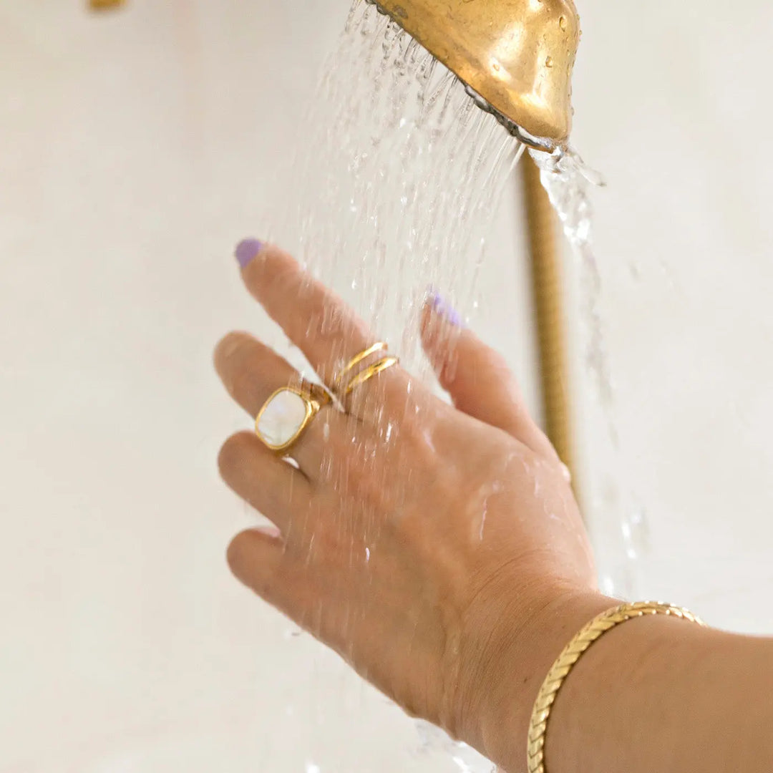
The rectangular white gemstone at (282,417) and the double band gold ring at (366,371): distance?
Close to 1.1 in.
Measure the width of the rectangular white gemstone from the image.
Probably around 0.5 in.
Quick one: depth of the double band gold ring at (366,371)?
The double band gold ring at (366,371) sits about 16.0 in away.
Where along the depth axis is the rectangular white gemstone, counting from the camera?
Depth: 16.0 in.
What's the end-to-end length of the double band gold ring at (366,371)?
My estimate is 0.8 in.
